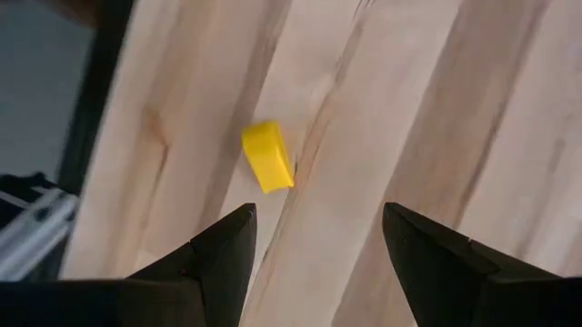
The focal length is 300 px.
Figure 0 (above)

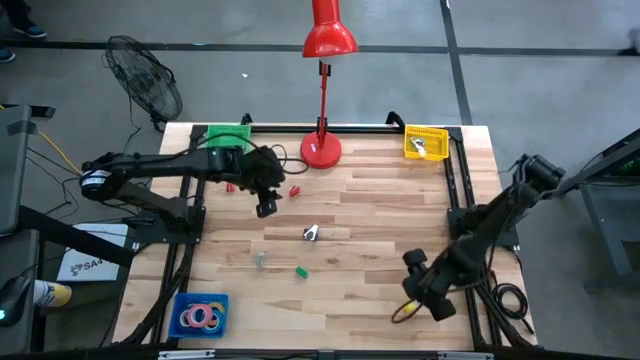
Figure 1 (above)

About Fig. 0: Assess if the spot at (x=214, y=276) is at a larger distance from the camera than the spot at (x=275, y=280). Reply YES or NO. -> NO
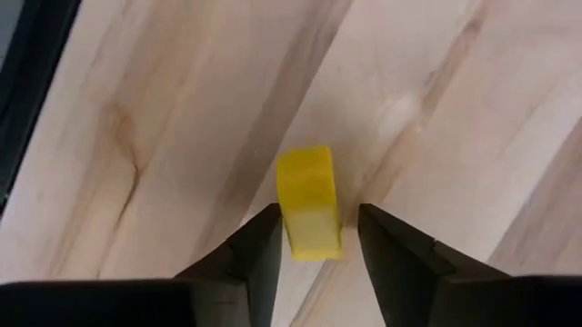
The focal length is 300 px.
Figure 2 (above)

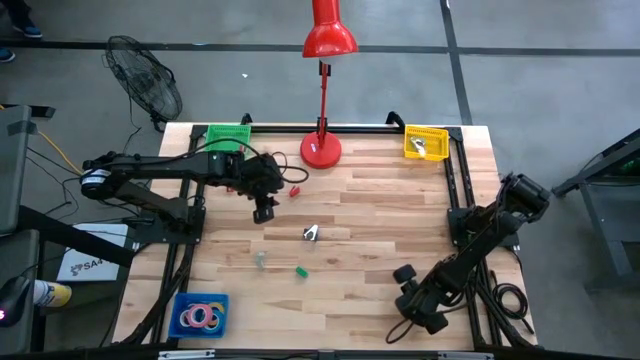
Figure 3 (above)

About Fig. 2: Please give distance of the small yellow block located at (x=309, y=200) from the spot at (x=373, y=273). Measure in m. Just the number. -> 0.030
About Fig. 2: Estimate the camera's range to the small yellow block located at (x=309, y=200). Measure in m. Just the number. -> 0.092
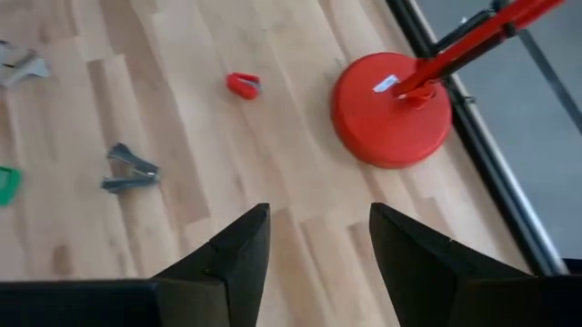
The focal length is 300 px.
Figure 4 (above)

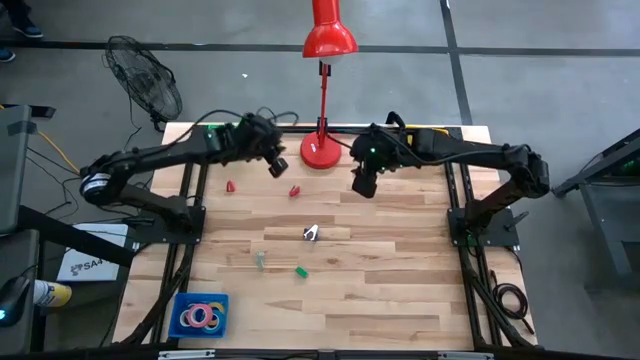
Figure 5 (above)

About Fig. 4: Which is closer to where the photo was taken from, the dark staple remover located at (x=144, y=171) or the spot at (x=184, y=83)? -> dark staple remover located at (x=144, y=171)
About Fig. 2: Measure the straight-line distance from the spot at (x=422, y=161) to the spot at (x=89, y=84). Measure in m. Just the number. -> 0.135
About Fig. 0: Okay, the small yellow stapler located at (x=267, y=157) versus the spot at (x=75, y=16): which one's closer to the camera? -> small yellow stapler located at (x=267, y=157)
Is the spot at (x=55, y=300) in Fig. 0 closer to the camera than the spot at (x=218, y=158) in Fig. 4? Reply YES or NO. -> YES
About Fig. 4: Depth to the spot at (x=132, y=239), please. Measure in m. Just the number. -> 0.307
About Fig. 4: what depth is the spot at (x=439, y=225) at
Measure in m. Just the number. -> 0.342
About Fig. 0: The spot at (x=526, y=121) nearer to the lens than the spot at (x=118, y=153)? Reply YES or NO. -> YES
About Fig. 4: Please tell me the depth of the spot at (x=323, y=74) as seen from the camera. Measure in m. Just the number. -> 0.382
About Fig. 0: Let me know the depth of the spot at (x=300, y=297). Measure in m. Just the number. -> 0.180
